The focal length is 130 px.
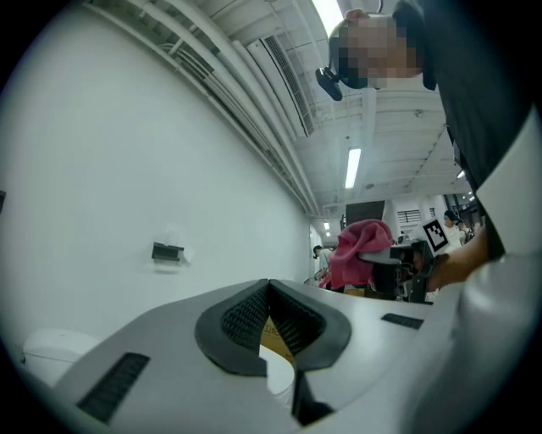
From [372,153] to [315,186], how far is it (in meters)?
1.351

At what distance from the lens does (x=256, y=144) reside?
1.535 metres

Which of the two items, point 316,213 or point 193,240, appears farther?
point 316,213

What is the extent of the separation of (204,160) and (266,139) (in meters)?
0.916

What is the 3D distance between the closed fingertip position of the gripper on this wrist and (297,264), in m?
2.757

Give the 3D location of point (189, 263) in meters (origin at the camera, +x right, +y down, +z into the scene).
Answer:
(-0.521, 0.315, 0.743)

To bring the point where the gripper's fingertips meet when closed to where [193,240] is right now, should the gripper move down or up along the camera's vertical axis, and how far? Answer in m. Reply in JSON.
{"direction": "down", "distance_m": 0.116}

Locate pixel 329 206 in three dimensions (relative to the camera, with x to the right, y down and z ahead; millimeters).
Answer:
(1699, -259, 3381)

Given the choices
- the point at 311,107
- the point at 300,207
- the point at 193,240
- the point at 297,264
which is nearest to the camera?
the point at 193,240

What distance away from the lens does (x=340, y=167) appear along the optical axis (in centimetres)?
210.8

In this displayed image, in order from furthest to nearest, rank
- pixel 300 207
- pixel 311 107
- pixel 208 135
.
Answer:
pixel 300 207
pixel 311 107
pixel 208 135

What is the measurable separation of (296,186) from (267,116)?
1522 mm

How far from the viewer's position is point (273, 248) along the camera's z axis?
1.787 meters

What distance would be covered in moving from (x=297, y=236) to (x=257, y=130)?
2.220 meters

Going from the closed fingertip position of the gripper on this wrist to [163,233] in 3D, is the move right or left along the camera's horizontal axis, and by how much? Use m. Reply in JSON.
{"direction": "left", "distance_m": 0.620}

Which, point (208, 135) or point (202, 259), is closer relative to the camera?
point (202, 259)

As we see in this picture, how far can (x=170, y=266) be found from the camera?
24.85 inches

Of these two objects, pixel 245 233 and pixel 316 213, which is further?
pixel 316 213

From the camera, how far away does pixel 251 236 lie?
1387 millimetres

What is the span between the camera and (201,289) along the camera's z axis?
0.780m

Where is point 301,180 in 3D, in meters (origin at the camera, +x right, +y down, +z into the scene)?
(0.597, -0.647, 2.245)

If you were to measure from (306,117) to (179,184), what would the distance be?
149.0 centimetres

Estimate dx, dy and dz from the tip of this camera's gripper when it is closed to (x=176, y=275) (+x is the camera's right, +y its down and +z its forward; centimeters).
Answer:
(-57.3, 31.4, 54.2)

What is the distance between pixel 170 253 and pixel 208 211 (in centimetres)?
41.7

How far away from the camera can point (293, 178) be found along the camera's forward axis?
2.169 meters

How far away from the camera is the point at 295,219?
284.2cm

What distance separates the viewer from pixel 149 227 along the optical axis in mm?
559
